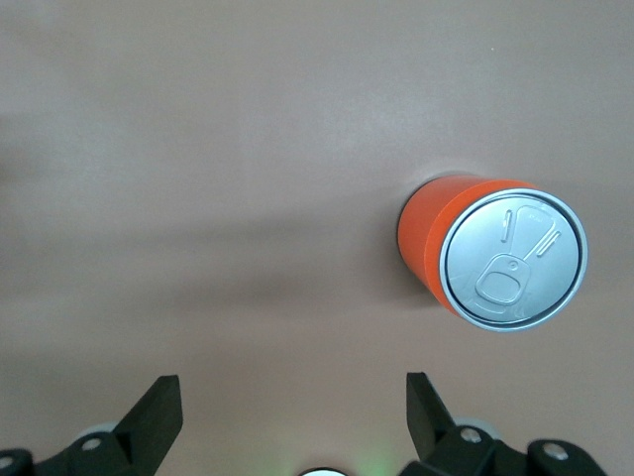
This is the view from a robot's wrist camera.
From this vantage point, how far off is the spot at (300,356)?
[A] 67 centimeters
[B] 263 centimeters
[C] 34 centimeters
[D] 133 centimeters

A

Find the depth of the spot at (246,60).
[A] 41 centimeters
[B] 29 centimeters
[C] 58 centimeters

C

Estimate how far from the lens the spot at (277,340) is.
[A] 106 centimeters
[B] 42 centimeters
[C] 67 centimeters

C

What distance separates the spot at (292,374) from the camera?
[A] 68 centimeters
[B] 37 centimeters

A

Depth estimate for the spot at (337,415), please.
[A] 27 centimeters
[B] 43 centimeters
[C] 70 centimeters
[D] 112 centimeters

C

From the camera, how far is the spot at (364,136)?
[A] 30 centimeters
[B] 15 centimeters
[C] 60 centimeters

C

